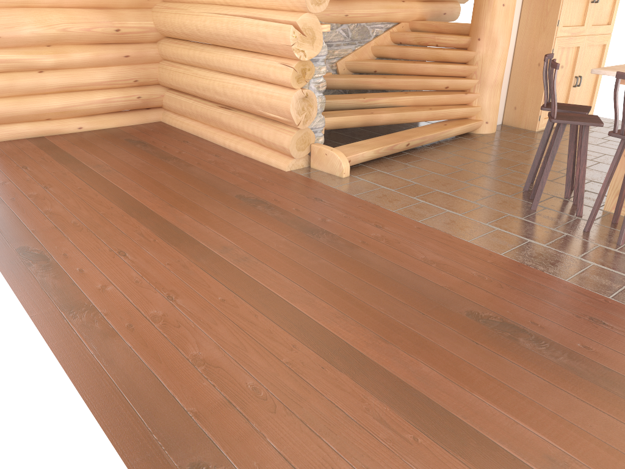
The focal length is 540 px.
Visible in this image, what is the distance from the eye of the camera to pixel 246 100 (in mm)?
6233

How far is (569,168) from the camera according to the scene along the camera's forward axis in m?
5.31

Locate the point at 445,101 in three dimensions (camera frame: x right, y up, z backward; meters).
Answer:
(1.86, 1.85, -7.53)

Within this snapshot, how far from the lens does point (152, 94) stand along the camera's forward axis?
7840mm

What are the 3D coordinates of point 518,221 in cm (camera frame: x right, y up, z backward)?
(183, 11, -480)

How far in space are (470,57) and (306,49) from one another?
10.1 ft

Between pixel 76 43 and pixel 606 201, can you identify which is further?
pixel 76 43

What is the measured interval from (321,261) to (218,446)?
1.86m

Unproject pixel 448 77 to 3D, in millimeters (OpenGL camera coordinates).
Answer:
(1920, 2214, -7653)

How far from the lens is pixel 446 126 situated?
24.1 feet

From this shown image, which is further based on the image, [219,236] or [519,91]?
[519,91]

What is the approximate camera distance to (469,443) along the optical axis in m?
2.41

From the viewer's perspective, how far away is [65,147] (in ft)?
21.8

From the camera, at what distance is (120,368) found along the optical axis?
2.83 m

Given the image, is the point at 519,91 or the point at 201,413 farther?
the point at 519,91

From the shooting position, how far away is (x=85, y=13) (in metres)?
6.93

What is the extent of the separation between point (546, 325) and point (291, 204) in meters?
2.53

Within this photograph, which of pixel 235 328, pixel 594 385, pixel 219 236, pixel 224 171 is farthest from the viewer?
pixel 224 171

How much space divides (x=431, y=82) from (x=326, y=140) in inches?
67.7

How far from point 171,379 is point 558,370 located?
204cm

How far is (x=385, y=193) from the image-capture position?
5.39 metres

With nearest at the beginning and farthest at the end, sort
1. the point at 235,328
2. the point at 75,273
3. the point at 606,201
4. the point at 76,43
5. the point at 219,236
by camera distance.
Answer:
the point at 235,328 < the point at 75,273 < the point at 219,236 < the point at 606,201 < the point at 76,43

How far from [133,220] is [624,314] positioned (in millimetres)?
3749
